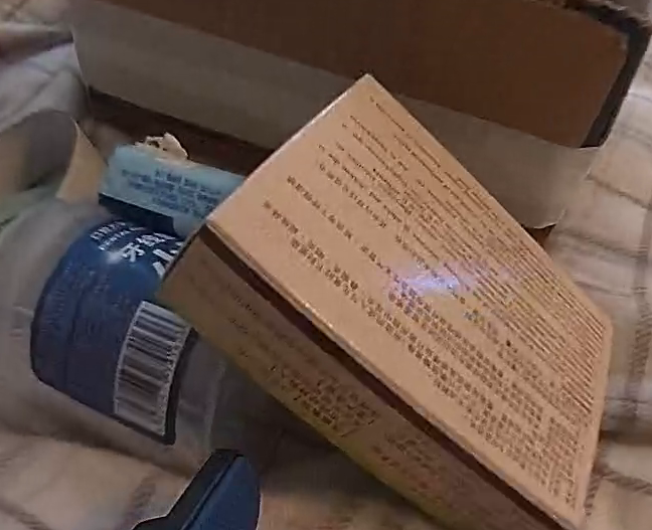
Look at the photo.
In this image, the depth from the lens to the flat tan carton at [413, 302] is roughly 13 cm.
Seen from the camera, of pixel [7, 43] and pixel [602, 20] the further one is pixel [7, 43].
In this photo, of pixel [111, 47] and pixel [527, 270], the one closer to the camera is pixel [527, 270].
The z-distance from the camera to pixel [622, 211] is 25 cm.
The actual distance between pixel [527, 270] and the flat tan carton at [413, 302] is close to 4 cm.
